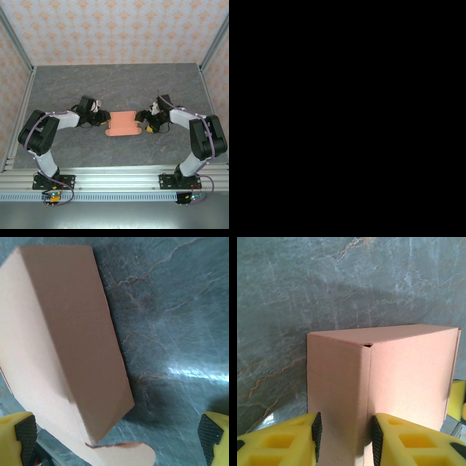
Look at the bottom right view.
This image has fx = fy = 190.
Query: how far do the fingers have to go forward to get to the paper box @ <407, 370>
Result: 2.4 centimeters along the approach axis.
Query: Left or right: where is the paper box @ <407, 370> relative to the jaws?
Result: Looks like right.
